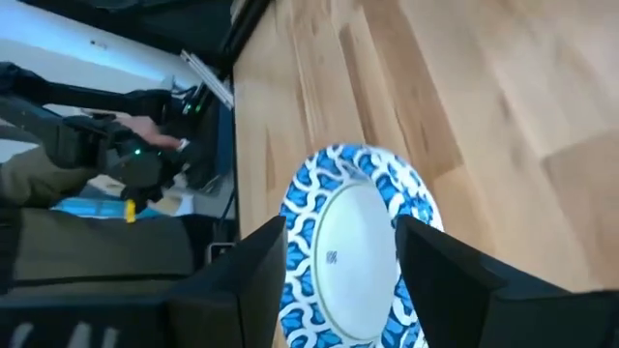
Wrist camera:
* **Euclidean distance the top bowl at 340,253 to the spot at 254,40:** 479 mm
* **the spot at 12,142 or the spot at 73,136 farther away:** the spot at 12,142
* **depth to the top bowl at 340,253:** 289 mm
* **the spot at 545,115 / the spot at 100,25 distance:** 674 mm
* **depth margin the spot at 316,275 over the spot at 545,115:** 107 mm
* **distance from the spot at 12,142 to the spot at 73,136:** 3462 mm
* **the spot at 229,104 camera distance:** 661 mm
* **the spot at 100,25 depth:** 550 mm
